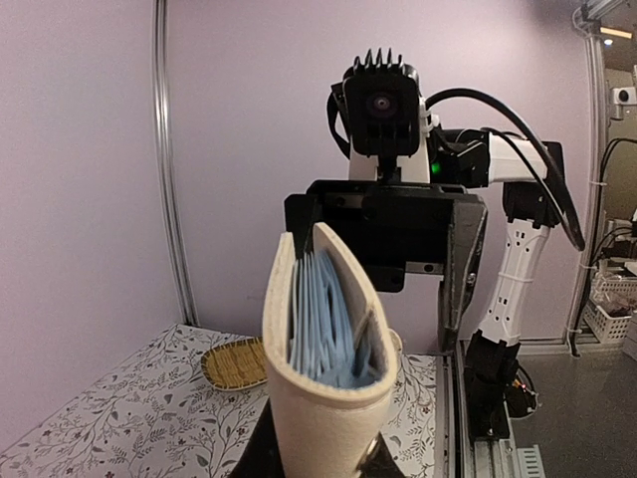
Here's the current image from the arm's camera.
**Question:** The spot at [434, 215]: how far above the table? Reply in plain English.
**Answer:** The spot at [434, 215] is 40.6 centimetres above the table.

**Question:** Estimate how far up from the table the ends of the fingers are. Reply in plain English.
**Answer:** The tool tip's height over the table is 37.1 centimetres.

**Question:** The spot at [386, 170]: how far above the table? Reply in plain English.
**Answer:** Relative to the table, the height of the spot at [386, 170] is 42.7 centimetres.

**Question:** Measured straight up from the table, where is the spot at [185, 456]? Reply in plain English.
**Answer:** Measured up from the table, the spot at [185, 456] is at 0.0 centimetres.

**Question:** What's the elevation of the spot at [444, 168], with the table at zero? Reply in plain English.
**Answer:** The spot at [444, 168] is 42.5 centimetres above the table.

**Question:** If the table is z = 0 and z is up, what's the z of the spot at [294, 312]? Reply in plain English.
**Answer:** The spot at [294, 312] is 41.2 centimetres above the table.

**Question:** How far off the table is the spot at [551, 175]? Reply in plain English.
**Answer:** Measured up from the table, the spot at [551, 175] is at 40.8 centimetres.

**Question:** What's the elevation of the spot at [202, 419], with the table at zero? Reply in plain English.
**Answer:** Measured up from the table, the spot at [202, 419] is at 0.0 centimetres.

